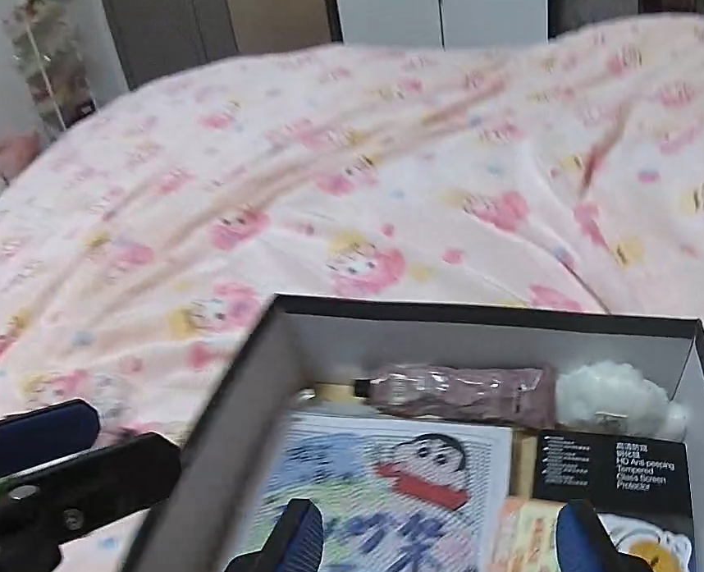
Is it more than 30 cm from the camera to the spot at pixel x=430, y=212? yes
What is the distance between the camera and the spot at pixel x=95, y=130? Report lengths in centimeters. 114.1
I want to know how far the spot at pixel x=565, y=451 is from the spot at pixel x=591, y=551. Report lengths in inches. 8.9
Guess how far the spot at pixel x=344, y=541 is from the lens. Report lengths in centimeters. 26.8
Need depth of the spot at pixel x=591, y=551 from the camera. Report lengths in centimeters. 8.0
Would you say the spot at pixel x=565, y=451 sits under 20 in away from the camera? yes
